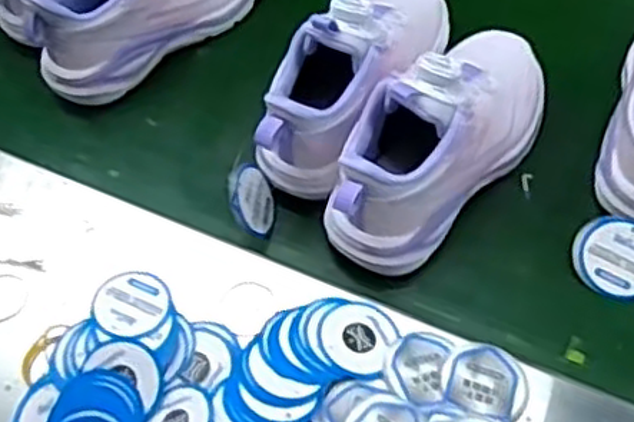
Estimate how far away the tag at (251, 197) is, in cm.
57.7
